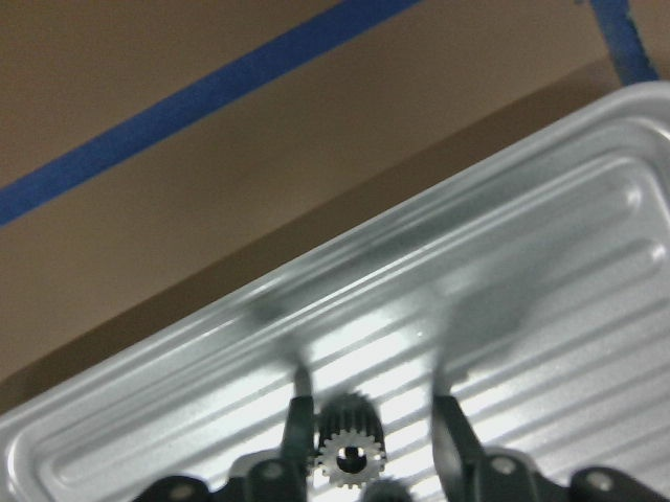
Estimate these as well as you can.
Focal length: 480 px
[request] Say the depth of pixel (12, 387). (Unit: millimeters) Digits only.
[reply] 160
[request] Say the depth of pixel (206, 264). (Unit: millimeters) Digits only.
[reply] 150
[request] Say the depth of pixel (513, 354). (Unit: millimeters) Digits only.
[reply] 151
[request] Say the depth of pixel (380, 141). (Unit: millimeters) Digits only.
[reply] 141
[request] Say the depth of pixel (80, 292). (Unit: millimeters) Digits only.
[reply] 153
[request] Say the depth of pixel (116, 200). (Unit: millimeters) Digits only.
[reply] 148
